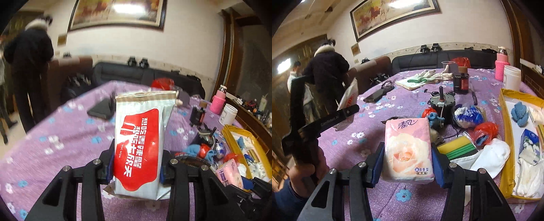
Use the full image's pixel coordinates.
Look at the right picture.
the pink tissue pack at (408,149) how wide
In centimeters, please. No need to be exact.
The pink tissue pack at (408,149): about 5 cm.
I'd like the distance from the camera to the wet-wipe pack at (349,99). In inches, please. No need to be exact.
8 in.
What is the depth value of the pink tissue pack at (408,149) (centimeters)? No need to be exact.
It's about 10 cm away.
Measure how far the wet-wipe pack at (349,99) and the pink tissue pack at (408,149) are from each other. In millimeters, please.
Somewhere around 166 mm.
